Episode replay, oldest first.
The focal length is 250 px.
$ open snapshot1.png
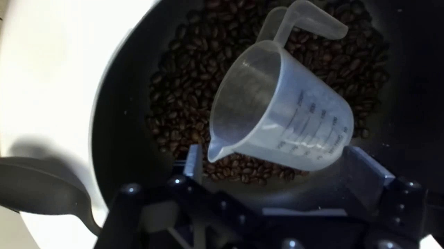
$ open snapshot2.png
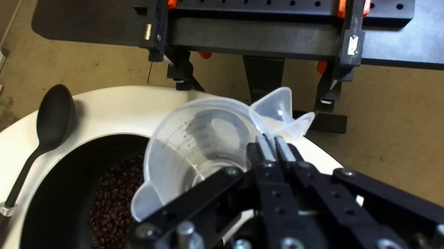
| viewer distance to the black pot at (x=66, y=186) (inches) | 13.4 |
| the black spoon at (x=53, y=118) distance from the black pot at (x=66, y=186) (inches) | 4.8 |
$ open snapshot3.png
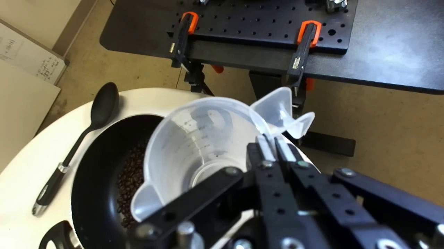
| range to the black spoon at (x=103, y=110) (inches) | 22.0 |
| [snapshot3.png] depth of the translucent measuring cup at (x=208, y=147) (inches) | 8.3 |
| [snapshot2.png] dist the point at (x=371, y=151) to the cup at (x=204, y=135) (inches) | 39.8 |
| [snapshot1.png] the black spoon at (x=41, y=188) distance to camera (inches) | 9.2 |
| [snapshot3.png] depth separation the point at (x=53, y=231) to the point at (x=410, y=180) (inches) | 23.6 |
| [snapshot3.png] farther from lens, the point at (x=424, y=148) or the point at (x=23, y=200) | point at (x=424, y=148) |
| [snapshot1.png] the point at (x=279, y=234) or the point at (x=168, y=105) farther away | point at (x=168, y=105) |
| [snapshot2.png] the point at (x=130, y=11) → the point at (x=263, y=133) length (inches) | 10.0 |
